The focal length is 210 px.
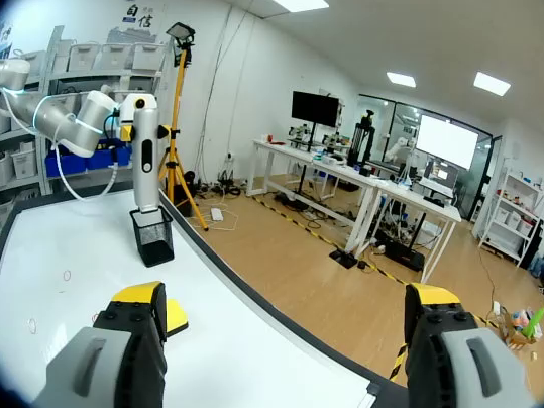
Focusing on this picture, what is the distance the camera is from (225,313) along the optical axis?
32.1 centimetres

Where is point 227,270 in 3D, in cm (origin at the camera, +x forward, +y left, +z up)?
(42.8, 9.5, -13.9)

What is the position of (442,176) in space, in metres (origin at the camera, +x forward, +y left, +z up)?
(1.532, -1.614, 0.247)

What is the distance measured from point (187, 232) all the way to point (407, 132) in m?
5.759

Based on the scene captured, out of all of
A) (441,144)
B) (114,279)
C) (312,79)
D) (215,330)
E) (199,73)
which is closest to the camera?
(215,330)

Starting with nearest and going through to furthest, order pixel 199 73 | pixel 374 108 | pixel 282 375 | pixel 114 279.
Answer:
pixel 282 375 < pixel 114 279 < pixel 199 73 < pixel 374 108

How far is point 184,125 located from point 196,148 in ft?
1.185

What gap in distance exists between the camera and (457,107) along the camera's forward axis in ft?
10.573

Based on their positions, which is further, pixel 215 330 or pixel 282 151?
pixel 282 151

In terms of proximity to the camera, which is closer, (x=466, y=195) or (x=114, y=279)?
(x=114, y=279)

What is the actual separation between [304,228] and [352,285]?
2.929ft

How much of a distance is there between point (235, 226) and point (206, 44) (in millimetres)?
2270

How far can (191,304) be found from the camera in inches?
12.63

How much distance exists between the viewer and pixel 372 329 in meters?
1.110

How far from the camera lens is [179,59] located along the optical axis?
145.3 cm

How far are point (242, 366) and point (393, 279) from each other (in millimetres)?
1831

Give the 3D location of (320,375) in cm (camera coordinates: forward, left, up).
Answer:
(23.0, -6.5, -25.1)

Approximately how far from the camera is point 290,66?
3.105m

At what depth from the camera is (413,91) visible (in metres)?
3.748

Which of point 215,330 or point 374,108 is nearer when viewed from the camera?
point 215,330

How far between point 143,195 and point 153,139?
10.0 centimetres

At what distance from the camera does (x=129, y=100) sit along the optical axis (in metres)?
0.338

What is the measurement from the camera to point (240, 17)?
2.121 meters
